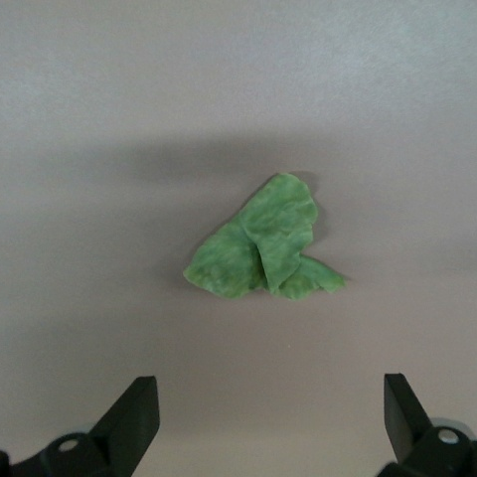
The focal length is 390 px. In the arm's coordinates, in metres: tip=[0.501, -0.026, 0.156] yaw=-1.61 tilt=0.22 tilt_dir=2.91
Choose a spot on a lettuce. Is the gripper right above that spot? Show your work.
Lettuce: at (265, 243)
Going straight down, the gripper lands at: (290, 253)
Gap right in the image: about -0.018 m
Gap up in the image: about 0.008 m
Image right, in the arm's axes = (cos(yaw), sin(yaw)) = (cos(-1.61), sin(-1.61)) = (-0.039, -0.999)
Image up, in the arm's axes = (-sin(yaw), cos(yaw)) = (0.999, -0.039)
Move = gap right * image right + gap up * image up = -0.018 * (-0.039, -0.999) + 0.008 * (0.999, -0.039) = (0.009, 0.018) m
Goal = tip + move = (0.501, -0.026) + (0.009, 0.018) = (0.510, -0.008) m
Length of the move = sqrt(0.009^2 + 0.018^2) = 0.02012 m
Lined up (within 0.02 m)? 0.02012 >= 0.02, so no
